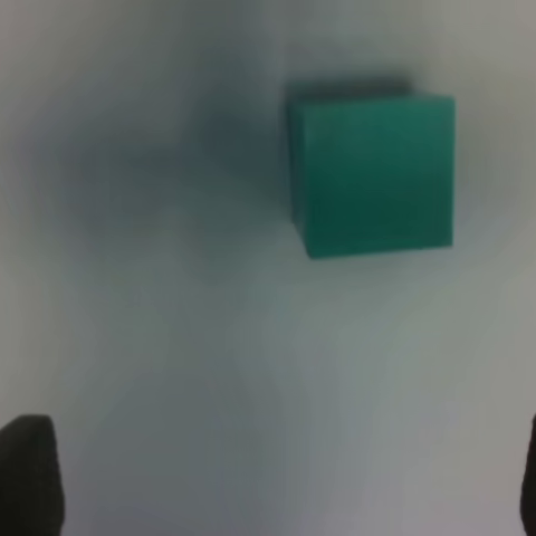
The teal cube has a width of 1.6 inches.
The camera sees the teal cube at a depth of 6.5 inches.
